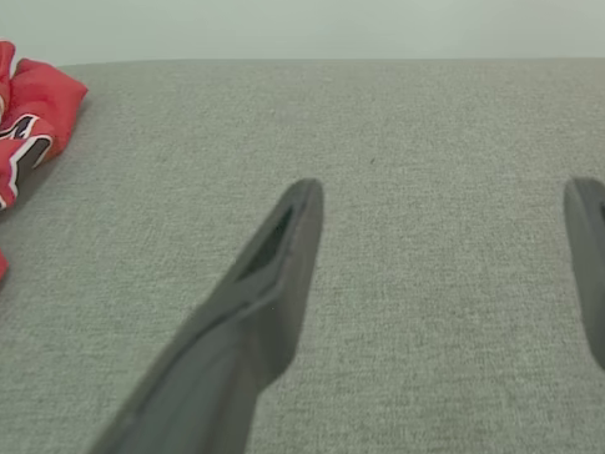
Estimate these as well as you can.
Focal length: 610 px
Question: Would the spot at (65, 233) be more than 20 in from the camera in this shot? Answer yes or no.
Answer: No.

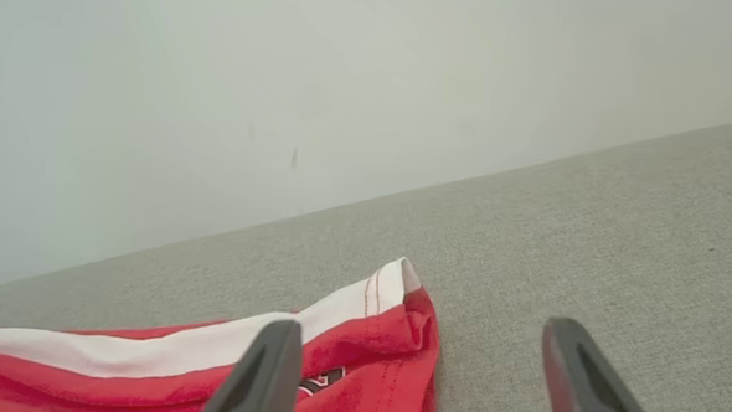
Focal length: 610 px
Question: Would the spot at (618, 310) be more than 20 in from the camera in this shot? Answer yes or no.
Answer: No.

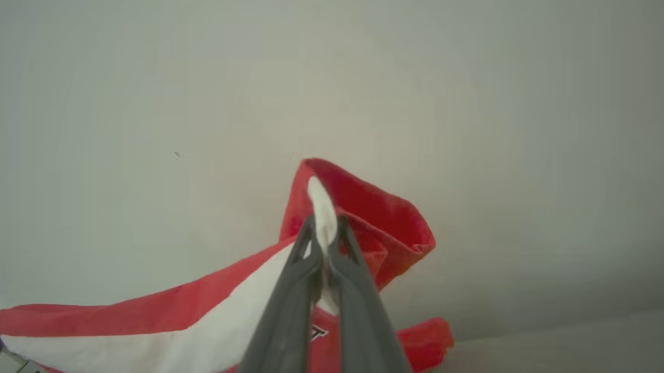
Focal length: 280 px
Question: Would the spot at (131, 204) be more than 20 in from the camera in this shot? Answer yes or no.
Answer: No.

